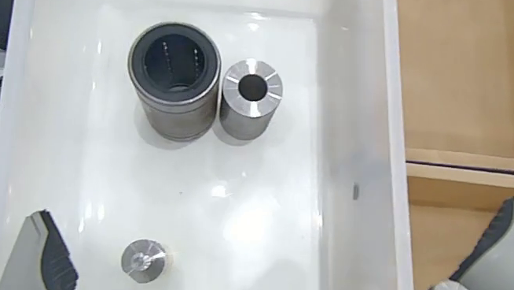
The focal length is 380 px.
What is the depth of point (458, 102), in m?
0.306
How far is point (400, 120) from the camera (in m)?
0.193
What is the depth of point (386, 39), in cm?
20.1
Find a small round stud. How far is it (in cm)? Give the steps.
Position in the image: (143, 262)
Opposite edges: (130, 277), (158, 242)
Size in the image = √((158 − 130)² + (277 − 242)²) = 45 px
Actual size ≈ 2.4 cm
Depth = focal length × actual size / size in the image = 380 × 2.4 / 45 = 20.3 cm
